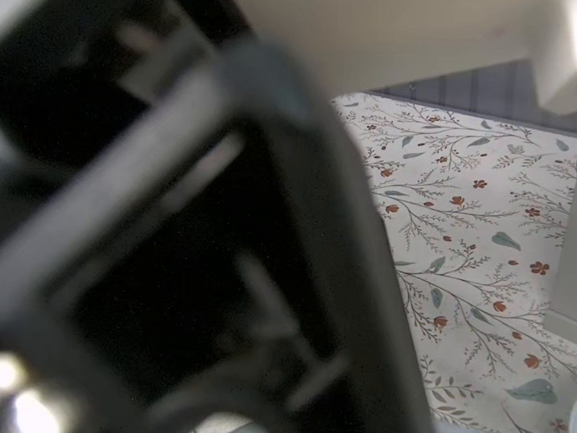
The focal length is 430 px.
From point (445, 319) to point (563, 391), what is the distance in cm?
10.3

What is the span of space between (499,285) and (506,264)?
0.027 meters

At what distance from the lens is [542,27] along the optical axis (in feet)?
0.234

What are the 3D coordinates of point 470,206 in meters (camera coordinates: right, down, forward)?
(0.203, -0.010, 0.457)

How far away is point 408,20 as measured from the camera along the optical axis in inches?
2.81

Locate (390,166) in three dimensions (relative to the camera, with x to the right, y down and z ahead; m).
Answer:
(0.136, -0.059, 0.556)

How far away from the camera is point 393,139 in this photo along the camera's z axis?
2.002 ft

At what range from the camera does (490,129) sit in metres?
0.571

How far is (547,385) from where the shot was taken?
0.279 metres

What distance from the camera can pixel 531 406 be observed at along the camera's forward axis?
0.272m

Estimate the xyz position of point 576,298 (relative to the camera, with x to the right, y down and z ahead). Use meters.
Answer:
(0.209, 0.056, 0.281)

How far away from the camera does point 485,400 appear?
0.285 m

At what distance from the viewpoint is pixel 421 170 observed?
0.533 m

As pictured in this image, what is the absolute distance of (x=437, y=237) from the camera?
1.413ft
